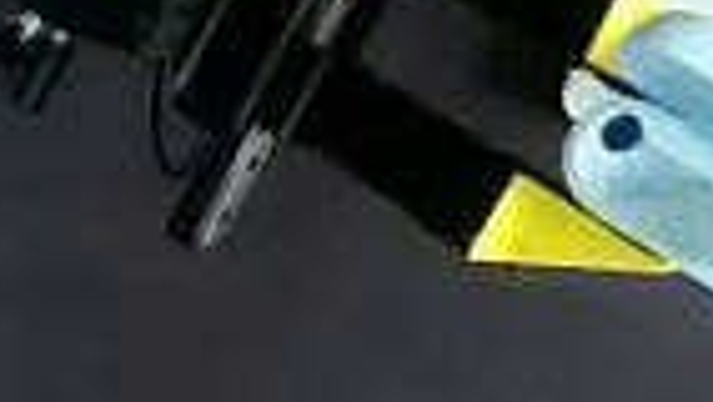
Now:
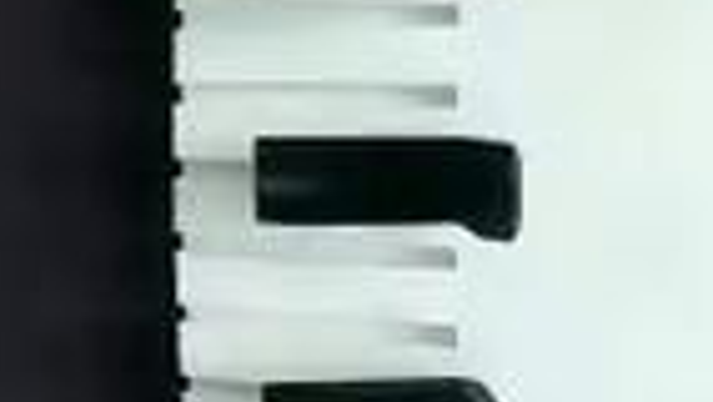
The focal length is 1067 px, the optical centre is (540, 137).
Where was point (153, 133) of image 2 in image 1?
out of view
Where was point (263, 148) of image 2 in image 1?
out of view
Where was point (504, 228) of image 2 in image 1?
out of view
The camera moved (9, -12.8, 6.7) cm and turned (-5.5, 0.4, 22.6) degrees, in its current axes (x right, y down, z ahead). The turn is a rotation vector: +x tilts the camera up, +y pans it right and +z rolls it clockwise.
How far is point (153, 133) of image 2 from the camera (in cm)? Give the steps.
Same point in image 1: out of view, so can't triangulate
Depth ≈ 28.5 cm
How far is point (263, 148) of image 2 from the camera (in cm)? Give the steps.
Same point in image 1: out of view, so can't triangulate
Depth ≈ 24.2 cm
